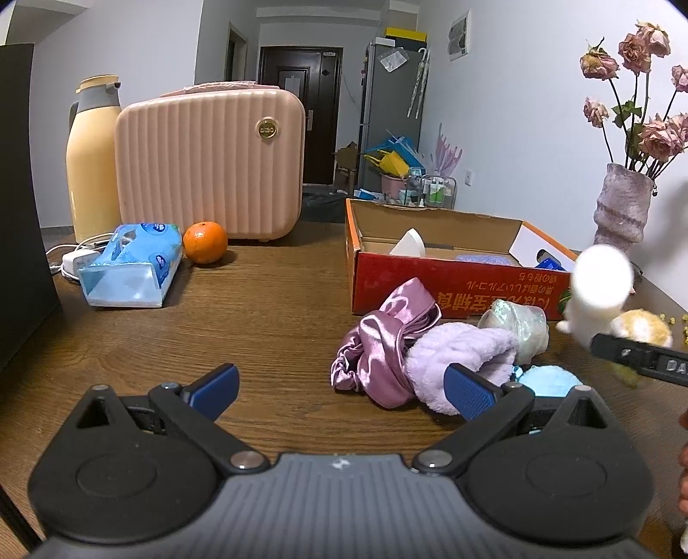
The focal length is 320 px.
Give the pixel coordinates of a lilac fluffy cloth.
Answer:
(465, 357)

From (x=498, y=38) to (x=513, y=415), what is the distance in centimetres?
192.6

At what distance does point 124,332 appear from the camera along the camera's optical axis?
0.264 meters

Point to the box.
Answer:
[430, 280]

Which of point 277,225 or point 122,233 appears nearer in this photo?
point 122,233

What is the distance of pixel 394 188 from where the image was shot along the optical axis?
8.225 feet

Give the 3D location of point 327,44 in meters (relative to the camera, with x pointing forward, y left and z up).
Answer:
(3.536, 0.210, 3.389)

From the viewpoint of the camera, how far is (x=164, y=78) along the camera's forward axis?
6.231ft

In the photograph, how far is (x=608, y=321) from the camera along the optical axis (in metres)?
0.173

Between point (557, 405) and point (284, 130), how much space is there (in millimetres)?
424

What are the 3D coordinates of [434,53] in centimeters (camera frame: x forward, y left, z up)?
(215.5, -79.1, 202.1)

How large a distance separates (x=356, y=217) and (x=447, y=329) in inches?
12.14

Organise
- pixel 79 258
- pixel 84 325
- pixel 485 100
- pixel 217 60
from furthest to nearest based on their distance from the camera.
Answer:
pixel 217 60 → pixel 485 100 → pixel 79 258 → pixel 84 325

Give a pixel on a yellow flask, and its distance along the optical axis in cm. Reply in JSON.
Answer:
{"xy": [92, 158], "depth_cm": 37.9}

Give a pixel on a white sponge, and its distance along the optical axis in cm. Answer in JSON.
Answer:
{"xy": [410, 245], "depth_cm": 36.4}

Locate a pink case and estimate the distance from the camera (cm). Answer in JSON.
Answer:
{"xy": [206, 168], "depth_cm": 40.4}

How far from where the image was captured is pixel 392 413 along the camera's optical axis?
0.218 meters

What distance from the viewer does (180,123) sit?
0.367 meters

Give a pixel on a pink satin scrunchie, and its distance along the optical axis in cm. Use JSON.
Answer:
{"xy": [387, 344], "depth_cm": 20.8}

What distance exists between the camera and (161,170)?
395 mm

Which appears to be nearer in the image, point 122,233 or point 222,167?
point 122,233

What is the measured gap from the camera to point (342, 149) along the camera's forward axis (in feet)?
13.508

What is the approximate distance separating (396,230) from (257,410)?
38.0 cm
